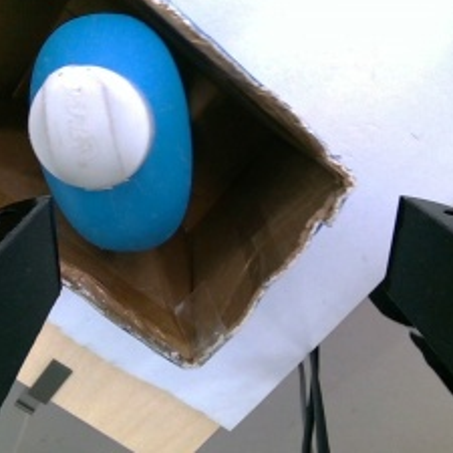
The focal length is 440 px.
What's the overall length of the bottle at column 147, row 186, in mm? 80 millimeters
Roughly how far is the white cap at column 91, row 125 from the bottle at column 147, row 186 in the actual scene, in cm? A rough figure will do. 4 centimeters
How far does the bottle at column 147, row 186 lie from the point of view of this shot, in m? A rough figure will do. 0.14 meters
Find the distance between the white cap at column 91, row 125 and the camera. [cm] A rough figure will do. 11 centimeters
